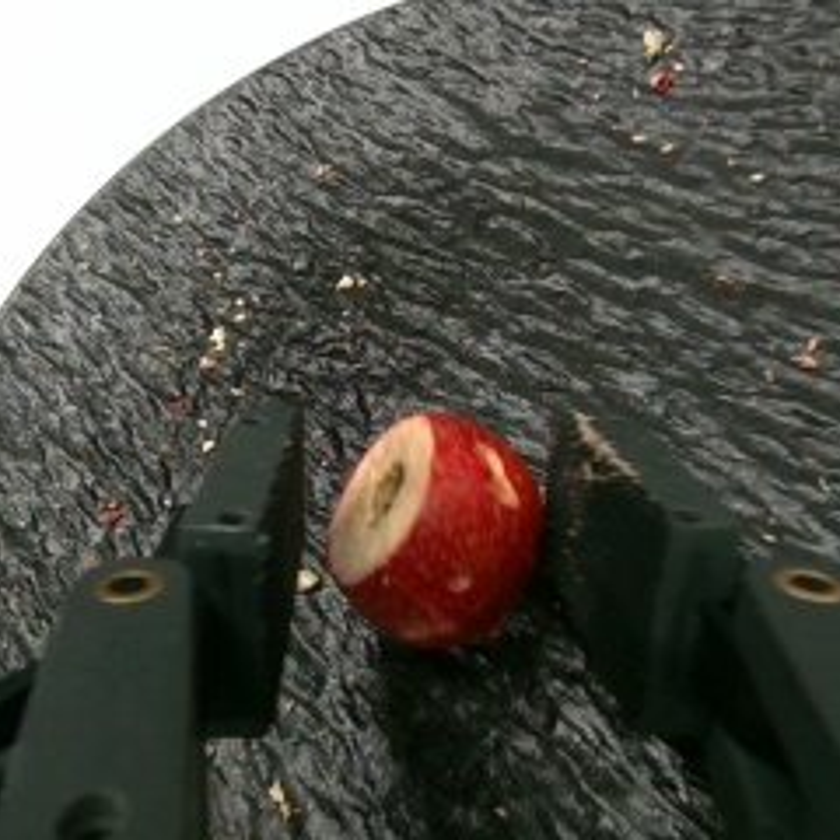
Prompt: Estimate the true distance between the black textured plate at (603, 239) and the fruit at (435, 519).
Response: About 7.5 cm.

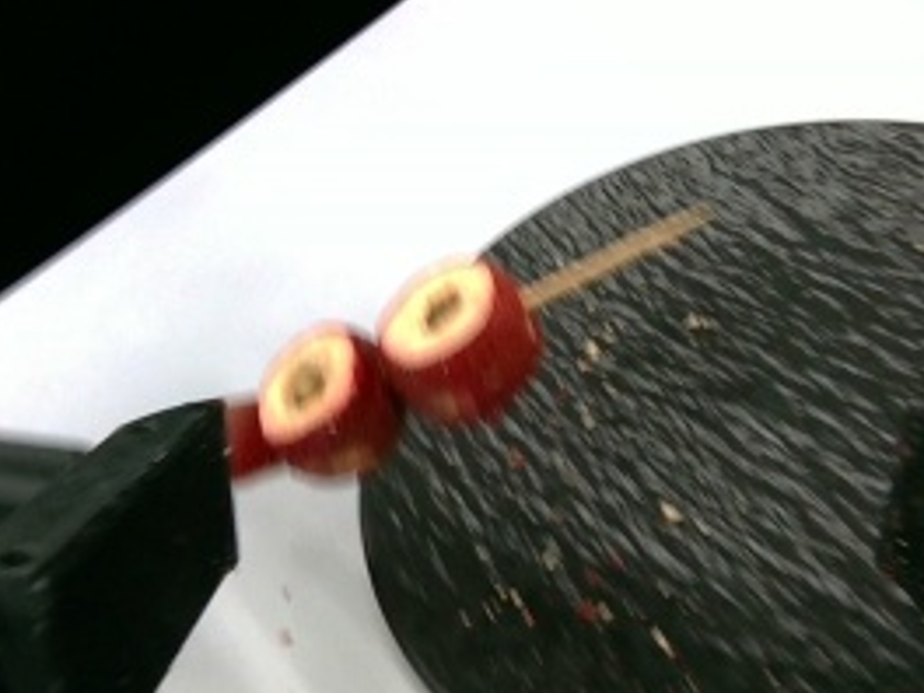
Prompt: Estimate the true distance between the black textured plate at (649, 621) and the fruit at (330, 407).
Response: About 8.4 cm.

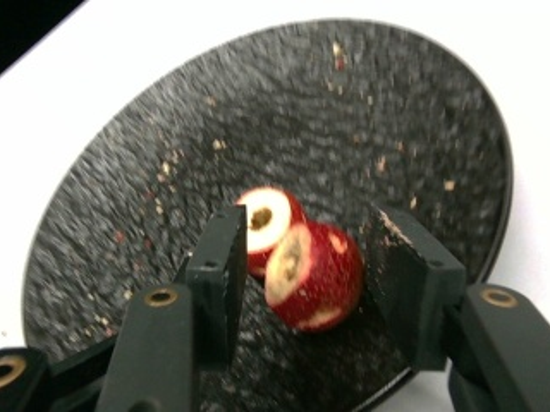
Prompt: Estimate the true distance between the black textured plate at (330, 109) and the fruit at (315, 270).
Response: About 10.4 cm.

